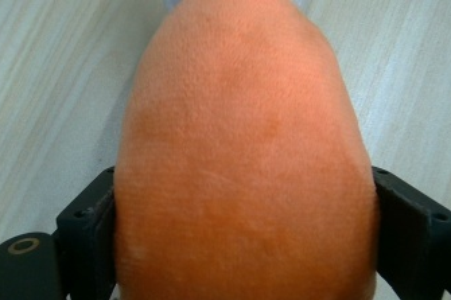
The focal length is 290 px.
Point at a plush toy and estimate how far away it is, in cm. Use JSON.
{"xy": [241, 135], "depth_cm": 6.4}
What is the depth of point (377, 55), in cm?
12.8
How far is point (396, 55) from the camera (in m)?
0.129
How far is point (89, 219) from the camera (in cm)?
6.5
